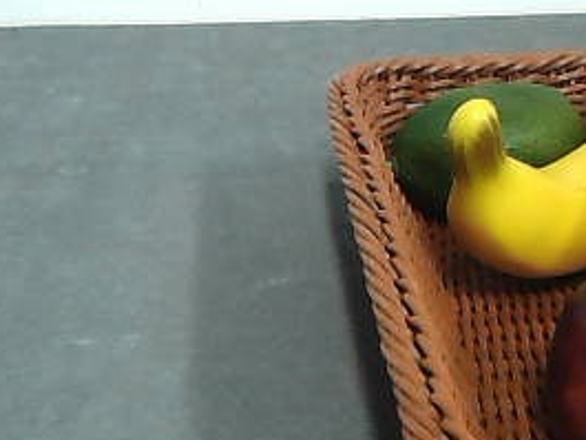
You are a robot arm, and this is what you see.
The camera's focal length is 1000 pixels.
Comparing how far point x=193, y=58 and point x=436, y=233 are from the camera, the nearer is point x=436, y=233.
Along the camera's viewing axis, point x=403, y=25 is 0.710 meters out.
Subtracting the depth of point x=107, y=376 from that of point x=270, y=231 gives 0.095 meters.
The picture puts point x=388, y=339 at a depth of 0.264 meters.
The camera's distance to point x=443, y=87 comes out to 0.451 meters.
